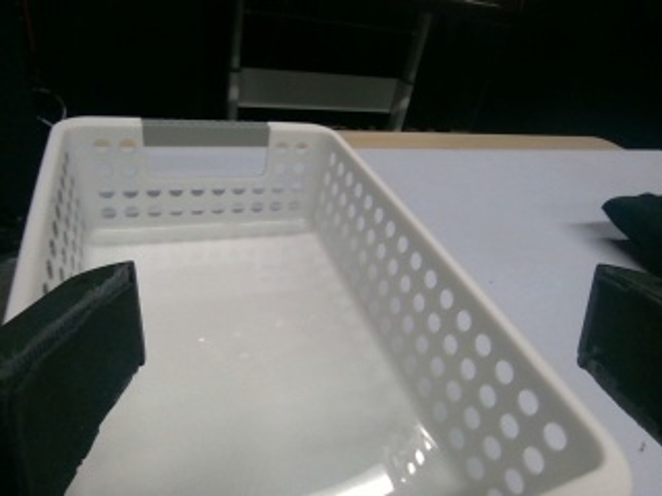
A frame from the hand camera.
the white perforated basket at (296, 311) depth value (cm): 27.5
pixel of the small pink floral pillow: can't see any small pink floral pillow
